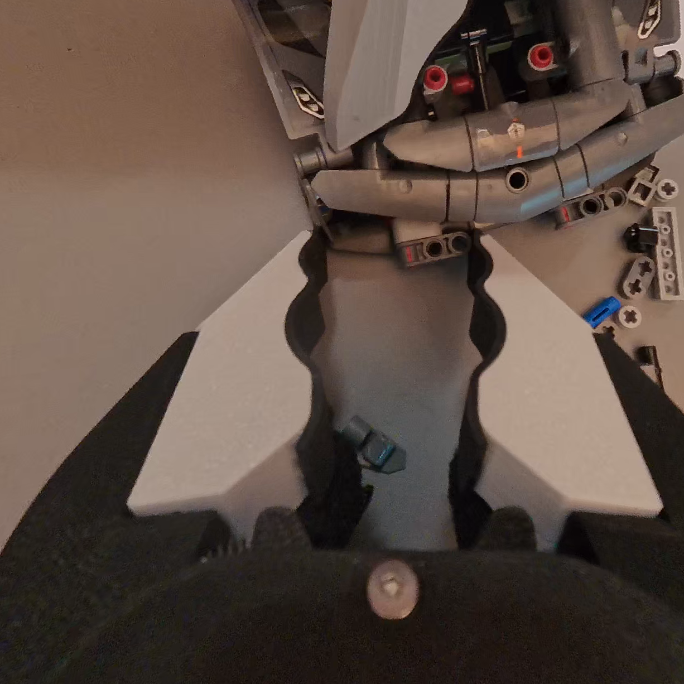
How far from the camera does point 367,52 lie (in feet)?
0.271

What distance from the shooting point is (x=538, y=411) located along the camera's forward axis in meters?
0.074

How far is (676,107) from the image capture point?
0.357 feet

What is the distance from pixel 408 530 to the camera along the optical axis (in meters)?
0.147

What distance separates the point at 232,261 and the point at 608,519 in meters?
0.131

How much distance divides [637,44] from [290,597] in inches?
5.93

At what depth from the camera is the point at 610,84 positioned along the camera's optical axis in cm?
10.2

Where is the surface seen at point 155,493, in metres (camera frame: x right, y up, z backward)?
(-0.025, -0.020, -0.070)

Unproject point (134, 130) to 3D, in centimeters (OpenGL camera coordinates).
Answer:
(-7.3, 7.7, -16.3)

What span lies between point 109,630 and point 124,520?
15 millimetres

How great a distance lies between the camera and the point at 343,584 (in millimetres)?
55

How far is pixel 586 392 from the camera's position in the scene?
7.6cm

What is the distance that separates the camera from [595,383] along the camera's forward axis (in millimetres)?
77

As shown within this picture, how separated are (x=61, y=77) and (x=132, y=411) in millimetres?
153

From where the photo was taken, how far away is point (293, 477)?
0.244ft

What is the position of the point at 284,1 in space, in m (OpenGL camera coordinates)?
(-0.016, 0.097, -0.118)

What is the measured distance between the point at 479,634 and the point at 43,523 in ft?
0.186
